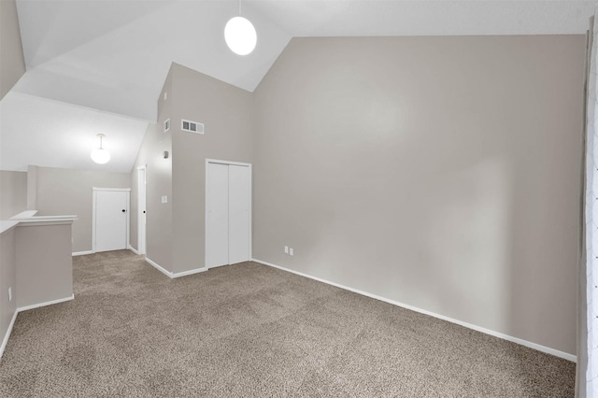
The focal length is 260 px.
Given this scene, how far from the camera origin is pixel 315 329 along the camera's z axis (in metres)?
2.57

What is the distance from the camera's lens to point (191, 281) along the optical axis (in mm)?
3908

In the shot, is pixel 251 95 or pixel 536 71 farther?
pixel 251 95

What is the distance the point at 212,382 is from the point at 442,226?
102 inches

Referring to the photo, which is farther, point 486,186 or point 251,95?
point 251,95

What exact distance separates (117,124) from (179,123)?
5.62 feet

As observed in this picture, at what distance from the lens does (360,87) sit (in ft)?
11.3

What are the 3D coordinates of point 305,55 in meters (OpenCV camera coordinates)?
(0.10, -2.29, 4.10)

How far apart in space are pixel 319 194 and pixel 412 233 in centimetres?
147

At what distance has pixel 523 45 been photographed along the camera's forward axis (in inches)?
91.7

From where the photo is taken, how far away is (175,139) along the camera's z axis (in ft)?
13.4

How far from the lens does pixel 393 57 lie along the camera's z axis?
3129 millimetres

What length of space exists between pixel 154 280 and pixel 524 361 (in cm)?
446

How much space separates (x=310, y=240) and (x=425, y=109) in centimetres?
240

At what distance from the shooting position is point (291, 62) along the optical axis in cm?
432

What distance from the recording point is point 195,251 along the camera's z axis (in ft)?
14.3

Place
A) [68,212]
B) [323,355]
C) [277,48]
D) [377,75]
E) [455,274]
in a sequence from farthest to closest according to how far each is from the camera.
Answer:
[68,212] > [277,48] > [377,75] > [455,274] > [323,355]

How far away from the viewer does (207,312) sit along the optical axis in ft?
9.55

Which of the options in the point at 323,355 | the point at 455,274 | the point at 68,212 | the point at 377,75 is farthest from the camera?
the point at 68,212

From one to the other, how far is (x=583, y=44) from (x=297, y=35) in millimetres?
3341

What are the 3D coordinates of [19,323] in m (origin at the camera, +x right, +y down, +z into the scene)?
(-2.83, 1.26, 2.60)

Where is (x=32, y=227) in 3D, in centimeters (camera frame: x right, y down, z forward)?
(-306, 33, 295)
